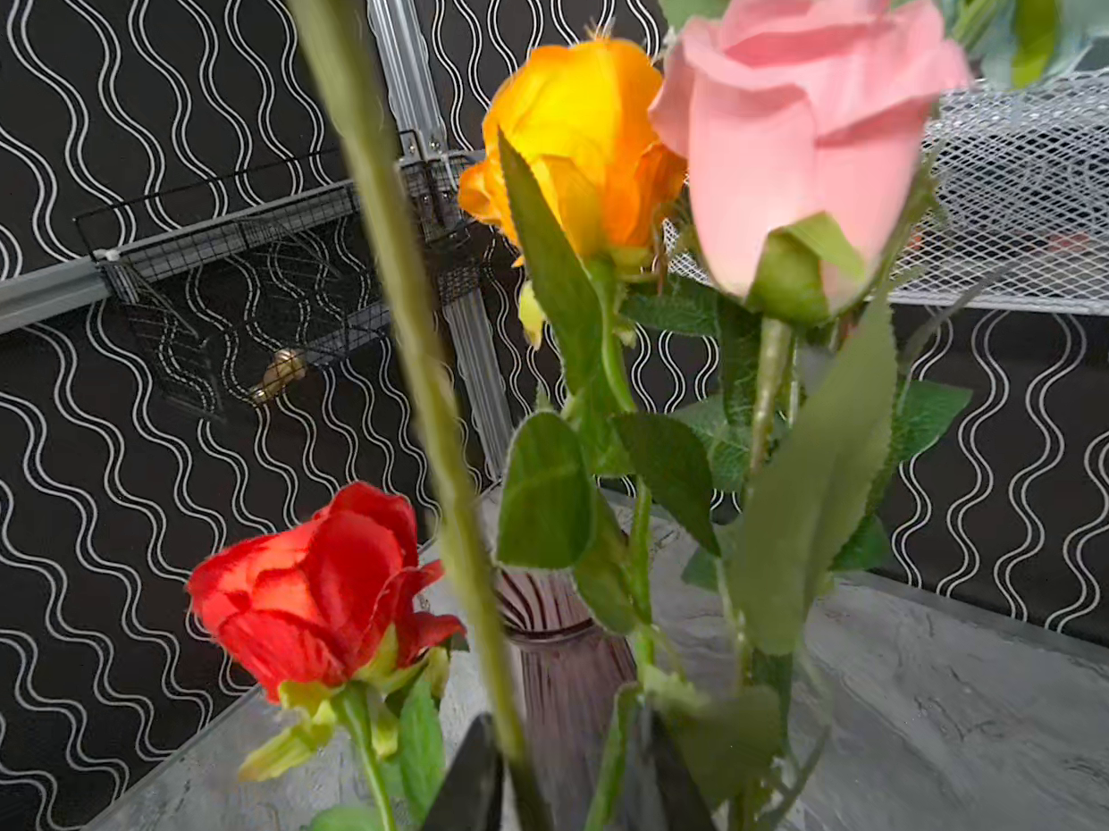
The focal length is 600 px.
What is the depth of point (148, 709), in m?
0.59
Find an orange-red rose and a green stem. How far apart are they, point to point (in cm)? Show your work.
Orange-red rose: at (301, 598), depth ≈ 16.0 cm
Green stem: at (313, 5), depth ≈ 5.0 cm
Gap across the image ≈ 9.3 cm
Depth gap = 16.0 - 5.0 = 11.0 cm
Straight-line distance = √(gap across the image² + depth gap²) = √(9.3² + 11.0²) = 14.4 cm
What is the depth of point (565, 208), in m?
0.16
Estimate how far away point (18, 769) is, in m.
0.51
